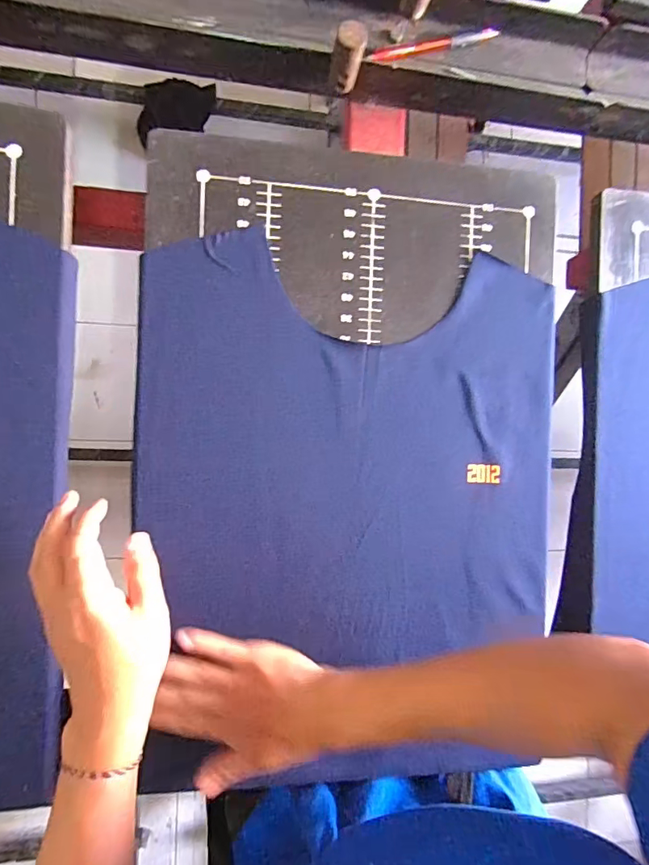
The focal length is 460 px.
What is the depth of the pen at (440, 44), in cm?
44.6
